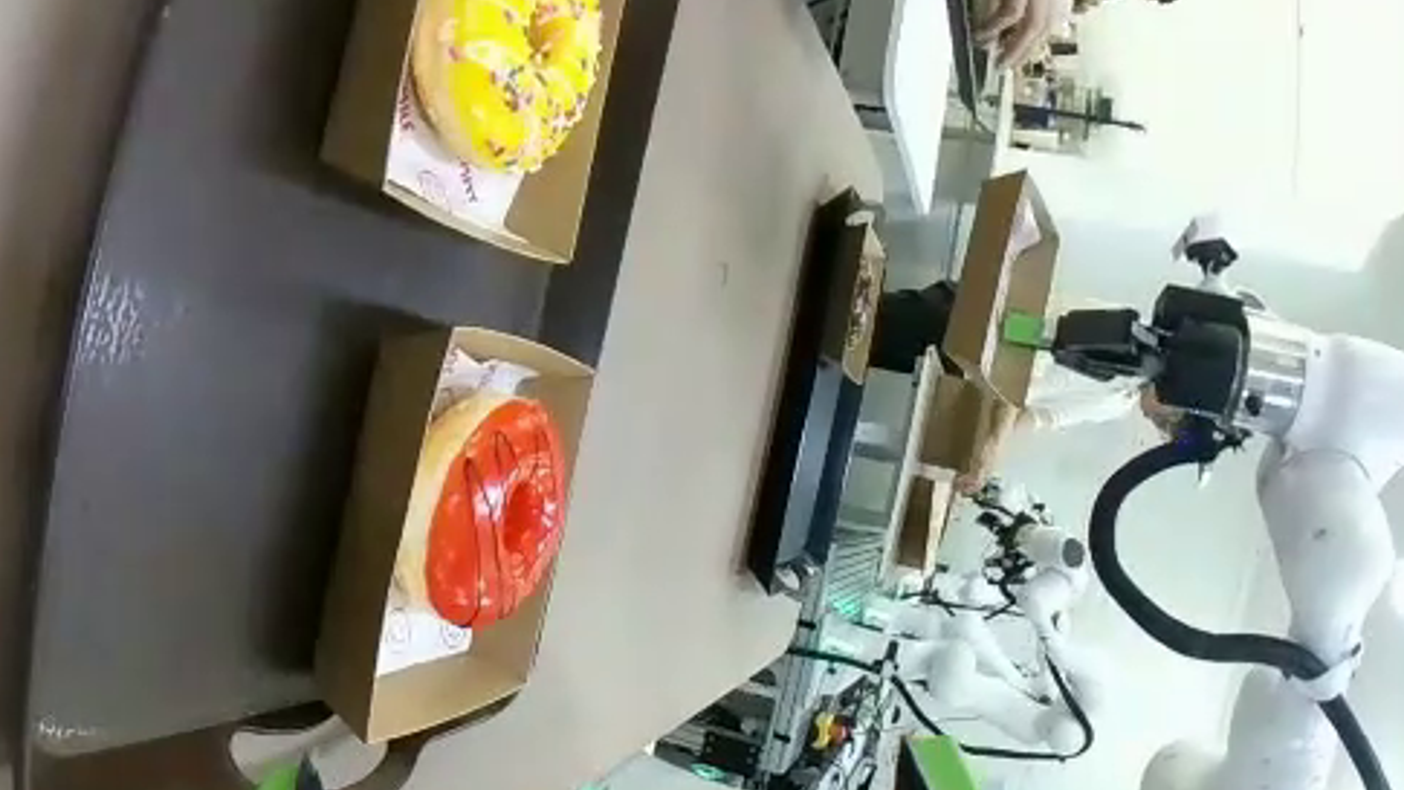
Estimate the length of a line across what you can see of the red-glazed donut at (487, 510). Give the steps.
Actual size ≈ 9.0 cm
Opposite edges: (462, 622), (512, 396)
Size in the image = √((512 − 462)² + (622 − 396)²) = 231 px
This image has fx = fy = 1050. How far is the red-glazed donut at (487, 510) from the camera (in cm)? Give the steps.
Distance = focal length × actual size ÷ size in the image = 1050 × 9.0 ÷ 231 = 40.9 cm
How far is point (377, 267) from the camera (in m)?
0.358
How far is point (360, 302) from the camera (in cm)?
35.3
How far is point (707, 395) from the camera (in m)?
0.771
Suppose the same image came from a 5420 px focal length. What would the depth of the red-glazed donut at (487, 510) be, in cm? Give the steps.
Distance = focal length × actual size ÷ size in the image = 5420 × 9.0 ÷ 231 = 211.2 cm
